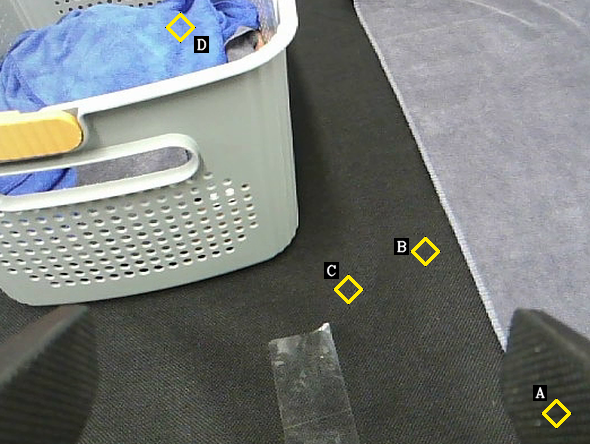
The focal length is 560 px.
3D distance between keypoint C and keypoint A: 314mm
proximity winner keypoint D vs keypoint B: Keypoint B
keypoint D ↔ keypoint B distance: 294mm
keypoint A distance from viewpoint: 101mm
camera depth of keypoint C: 415mm
